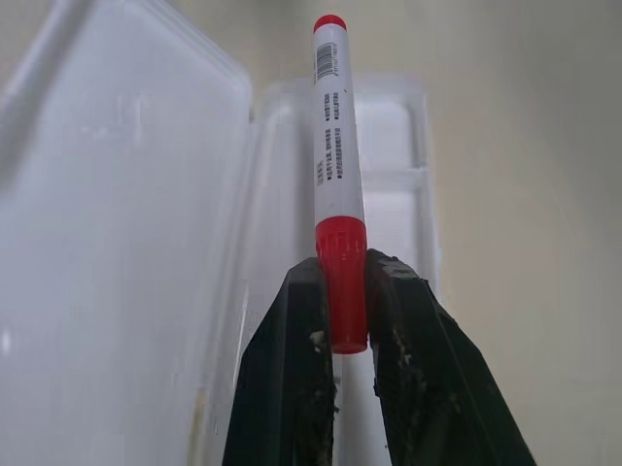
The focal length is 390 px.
**When you look at this photo, can you tell me which of the two, pixel <378, 118> or pixel <91, 20>, is positioned farther away from the camera that took it?
1. pixel <91, 20>
2. pixel <378, 118>**
2

**For pixel <414, 192> and pixel <272, 325>, which is farther from the camera?
1. pixel <272, 325>
2. pixel <414, 192>**
2

**What's the camera depth reading for pixel <344, 208>?
1. 5.4 centimeters
2. 10.8 centimeters**
2

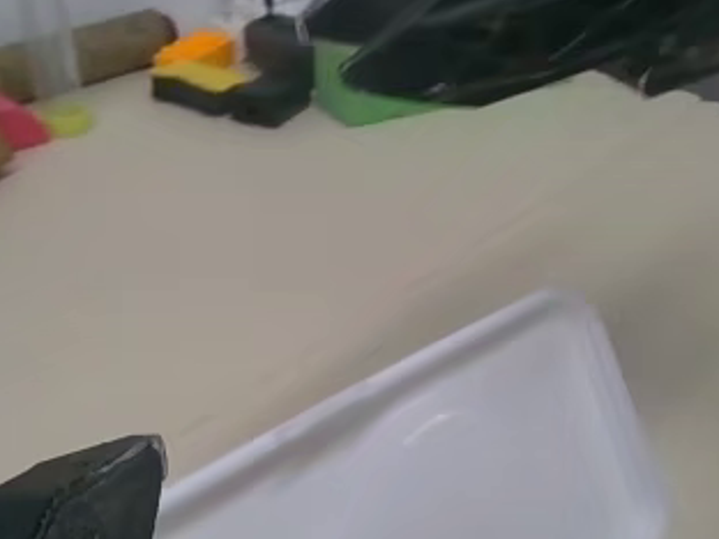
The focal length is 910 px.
**When you look at this photo, can you tell me which of the two, pixel <233, 503> or pixel <547, 450>, is positioned farther away from the camera that took it?
1. pixel <547, 450>
2. pixel <233, 503>**
1

**For pixel <61, 12> and pixel <478, 249>, which is farther from the camera?
1. pixel <478, 249>
2. pixel <61, 12>**
2

**What's the camera depth reading for pixel <443, 84>?
1. 20.4 centimeters
2. 6.6 centimeters
3. 3.7 centimeters
4. 11.6 centimeters**
1

